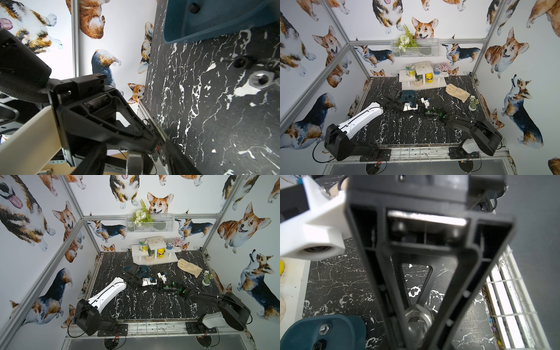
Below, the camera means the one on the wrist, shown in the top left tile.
Input: Sideways adjustment for the black nut near x=241, y=62 (meters)?
Output: right 0.174 m
Input: Vertically, in the tool's frame, how far is it from the tool tip's line to the black nut near x=241, y=62 (meters)?
Output: up 0.051 m
Input: How far is the black nut near x=241, y=62 in front of your fingers, counting only the direction they point (meters)?
Output: roughly 0.103 m
